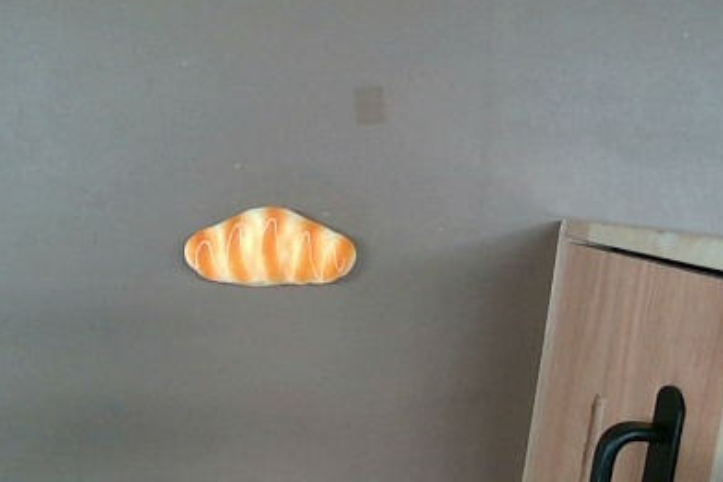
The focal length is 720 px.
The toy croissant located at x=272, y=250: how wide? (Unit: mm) Approximately 62 mm.
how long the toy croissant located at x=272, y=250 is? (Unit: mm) Approximately 136 mm.
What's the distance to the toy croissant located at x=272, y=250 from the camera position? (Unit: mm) Approximately 565 mm.
